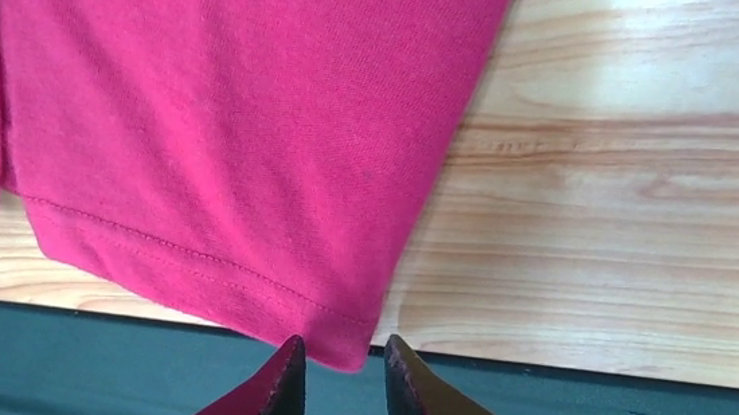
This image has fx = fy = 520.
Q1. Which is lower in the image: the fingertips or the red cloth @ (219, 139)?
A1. The fingertips

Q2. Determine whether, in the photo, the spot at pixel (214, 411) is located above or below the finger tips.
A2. Below

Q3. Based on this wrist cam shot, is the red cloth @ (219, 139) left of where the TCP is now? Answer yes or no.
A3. Yes

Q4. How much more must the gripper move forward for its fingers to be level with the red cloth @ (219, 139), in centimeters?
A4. 3.1 cm

